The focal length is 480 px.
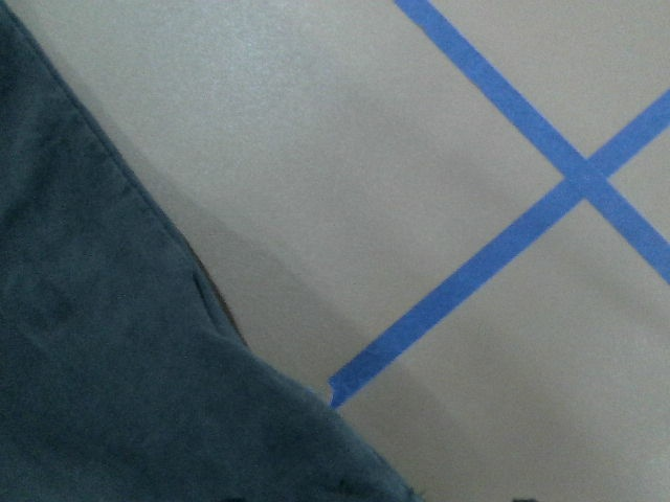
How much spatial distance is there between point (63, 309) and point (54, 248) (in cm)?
2.5

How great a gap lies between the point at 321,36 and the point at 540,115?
0.302 ft

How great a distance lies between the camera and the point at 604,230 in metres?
0.175

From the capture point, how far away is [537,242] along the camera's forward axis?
6.98 inches

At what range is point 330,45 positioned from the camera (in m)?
0.197

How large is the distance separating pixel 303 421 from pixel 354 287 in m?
0.051

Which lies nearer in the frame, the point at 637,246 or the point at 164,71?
the point at 637,246

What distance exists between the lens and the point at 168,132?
199 millimetres

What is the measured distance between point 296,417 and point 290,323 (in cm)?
3.4

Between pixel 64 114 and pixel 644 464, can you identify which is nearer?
pixel 644 464

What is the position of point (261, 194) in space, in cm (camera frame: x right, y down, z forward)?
(-3.0, -2.2, 19.1)

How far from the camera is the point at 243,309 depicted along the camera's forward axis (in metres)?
0.185

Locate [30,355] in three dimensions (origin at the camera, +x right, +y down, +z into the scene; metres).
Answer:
(-0.119, 0.041, 0.188)

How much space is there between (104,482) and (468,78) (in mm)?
206

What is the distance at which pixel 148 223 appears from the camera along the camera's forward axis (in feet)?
0.624

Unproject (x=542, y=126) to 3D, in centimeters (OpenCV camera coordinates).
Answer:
(7.8, -4.7, 18.3)

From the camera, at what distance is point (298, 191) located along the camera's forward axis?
7.46 inches

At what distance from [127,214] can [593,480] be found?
0.196m

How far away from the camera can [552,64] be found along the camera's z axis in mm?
186

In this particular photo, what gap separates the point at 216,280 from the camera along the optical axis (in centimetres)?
18.8
